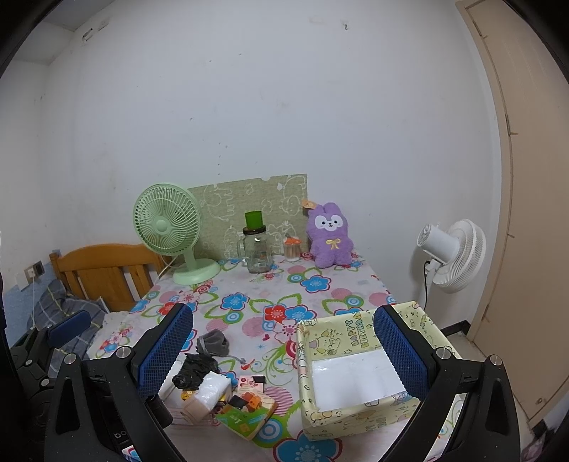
If a robot mixed up left and right and fetched what it thought was the right one of the green fan and the purple plush rabbit in this image, which would it bring, the purple plush rabbit or the green fan?
(A) the green fan
(B) the purple plush rabbit
A

Swiping on a touchscreen showing this image from the purple plush rabbit straight over to the green fan, would the swipe go left or right?
(A) left
(B) right
A

